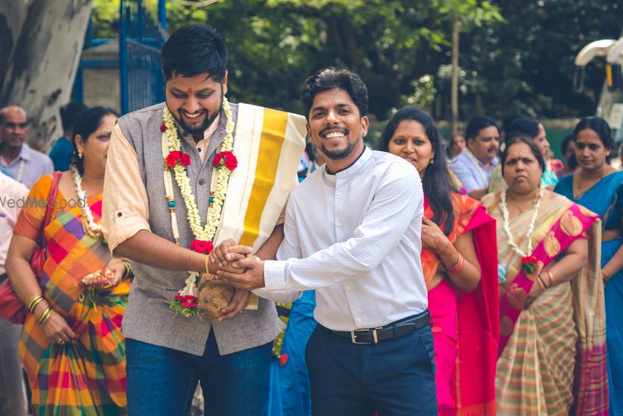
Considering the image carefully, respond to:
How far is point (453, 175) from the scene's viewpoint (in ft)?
16.5

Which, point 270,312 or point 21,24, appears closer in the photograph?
point 270,312

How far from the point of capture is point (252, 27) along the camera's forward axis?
18729mm

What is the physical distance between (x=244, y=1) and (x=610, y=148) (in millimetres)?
12746

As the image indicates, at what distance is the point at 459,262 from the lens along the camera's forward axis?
4418 millimetres

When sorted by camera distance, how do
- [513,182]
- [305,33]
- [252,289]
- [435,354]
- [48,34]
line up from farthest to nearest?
[305,33]
[48,34]
[513,182]
[435,354]
[252,289]

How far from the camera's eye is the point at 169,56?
3.45 metres

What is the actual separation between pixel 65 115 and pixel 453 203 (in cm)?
345

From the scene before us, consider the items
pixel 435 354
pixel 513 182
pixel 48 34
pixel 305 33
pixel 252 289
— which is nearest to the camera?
pixel 252 289

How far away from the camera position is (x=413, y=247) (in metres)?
3.58

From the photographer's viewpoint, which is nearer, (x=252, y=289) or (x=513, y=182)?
(x=252, y=289)

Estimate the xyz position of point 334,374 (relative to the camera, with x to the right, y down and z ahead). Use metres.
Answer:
(0.08, 0.60, 3.52)

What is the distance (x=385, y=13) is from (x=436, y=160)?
13653mm

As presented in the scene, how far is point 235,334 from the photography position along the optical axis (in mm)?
3488

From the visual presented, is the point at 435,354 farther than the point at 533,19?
No

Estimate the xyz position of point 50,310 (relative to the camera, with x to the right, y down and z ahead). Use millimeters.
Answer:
(-1257, 494, 4681)

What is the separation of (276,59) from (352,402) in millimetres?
16356

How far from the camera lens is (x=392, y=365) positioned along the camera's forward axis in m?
3.46

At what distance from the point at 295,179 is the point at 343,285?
479 millimetres

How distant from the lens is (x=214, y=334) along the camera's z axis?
3472 mm

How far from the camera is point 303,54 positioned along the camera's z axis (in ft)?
66.5

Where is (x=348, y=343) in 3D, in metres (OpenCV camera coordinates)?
(0.13, 0.49, 3.50)

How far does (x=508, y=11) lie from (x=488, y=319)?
1831 cm
